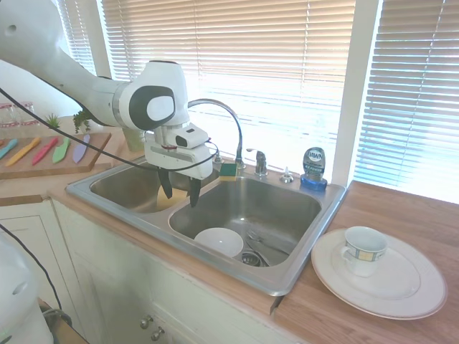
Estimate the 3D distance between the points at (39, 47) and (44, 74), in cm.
11.3
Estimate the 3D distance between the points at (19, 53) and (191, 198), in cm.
44.6
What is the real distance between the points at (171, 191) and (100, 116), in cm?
27.8
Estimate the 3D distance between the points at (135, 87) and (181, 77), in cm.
11.4
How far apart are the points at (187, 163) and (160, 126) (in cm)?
12.2
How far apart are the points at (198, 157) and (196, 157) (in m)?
0.003
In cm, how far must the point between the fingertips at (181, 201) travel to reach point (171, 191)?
4.3
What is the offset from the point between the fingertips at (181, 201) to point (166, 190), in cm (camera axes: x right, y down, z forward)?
-4.1, -2.8, 0.3
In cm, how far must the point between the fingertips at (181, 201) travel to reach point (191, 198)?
5.7
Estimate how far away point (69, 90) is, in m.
0.51
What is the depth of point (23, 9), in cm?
32.4
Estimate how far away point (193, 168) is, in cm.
64.6
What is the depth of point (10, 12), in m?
0.32
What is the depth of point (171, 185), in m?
0.76
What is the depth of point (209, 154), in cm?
64.6
